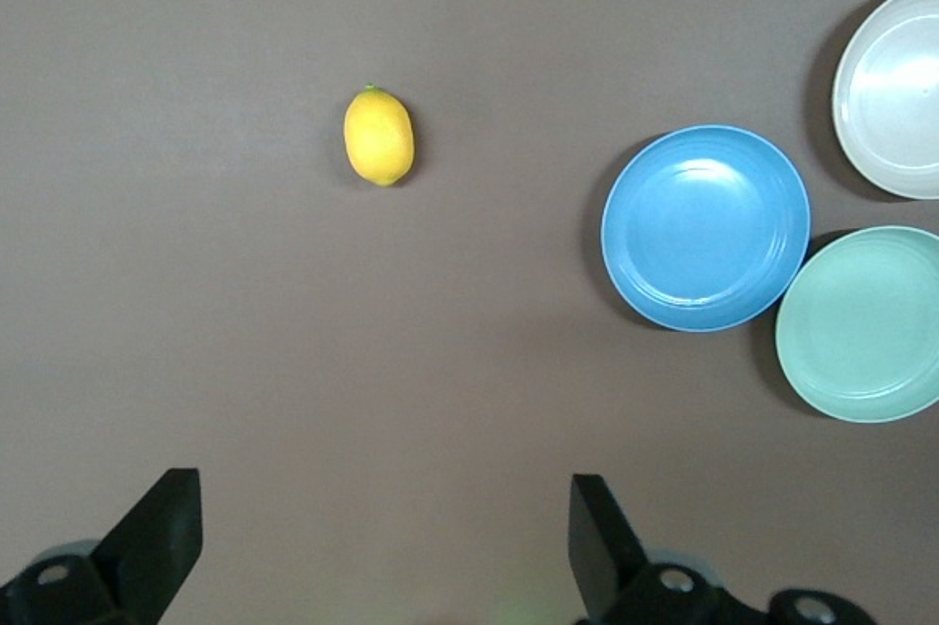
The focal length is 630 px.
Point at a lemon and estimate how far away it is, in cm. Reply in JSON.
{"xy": [379, 135], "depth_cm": 54.9}
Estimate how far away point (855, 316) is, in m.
0.61
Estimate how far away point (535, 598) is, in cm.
68.3
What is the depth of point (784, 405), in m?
0.64
